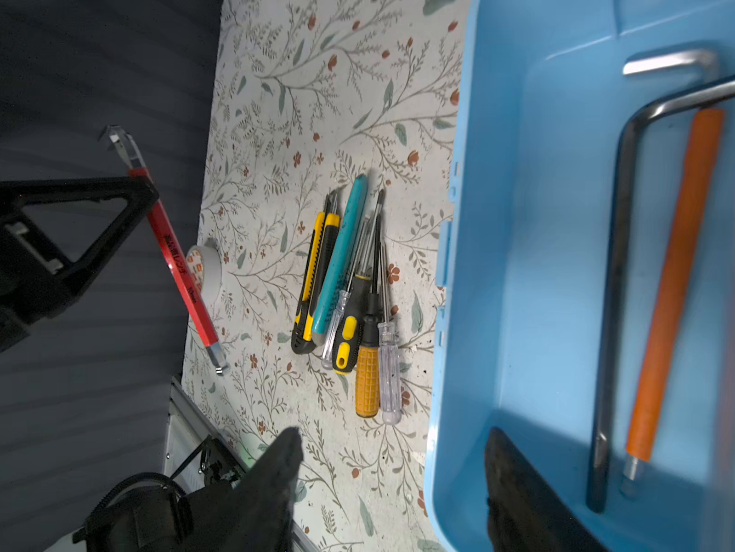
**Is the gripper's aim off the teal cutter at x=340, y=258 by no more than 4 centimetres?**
no

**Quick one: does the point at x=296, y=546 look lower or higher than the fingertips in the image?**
In the image, the point at x=296, y=546 appears lower than the fingertips.

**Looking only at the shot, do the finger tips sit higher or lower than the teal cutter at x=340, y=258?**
In the shot, the finger tips appear lower than the teal cutter at x=340, y=258.

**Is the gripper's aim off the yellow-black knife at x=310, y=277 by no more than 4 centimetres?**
no

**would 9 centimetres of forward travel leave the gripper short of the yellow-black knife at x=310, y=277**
yes

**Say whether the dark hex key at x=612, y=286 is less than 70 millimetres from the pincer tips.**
no

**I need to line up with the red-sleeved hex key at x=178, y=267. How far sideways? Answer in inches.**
6 inches left, roughly.

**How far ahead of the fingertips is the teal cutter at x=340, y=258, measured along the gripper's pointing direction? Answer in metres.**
It's 0.20 metres.

